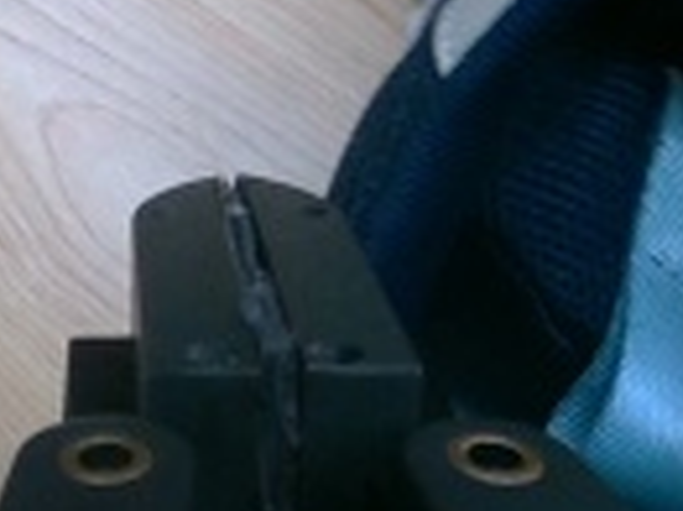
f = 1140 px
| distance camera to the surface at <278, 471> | 0.077m |
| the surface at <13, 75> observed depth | 0.207m |
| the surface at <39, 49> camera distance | 0.210m |
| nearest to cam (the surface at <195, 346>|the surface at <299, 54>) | the surface at <195, 346> |
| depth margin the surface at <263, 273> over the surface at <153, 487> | 0.023m |
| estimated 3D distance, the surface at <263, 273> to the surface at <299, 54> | 0.130m |
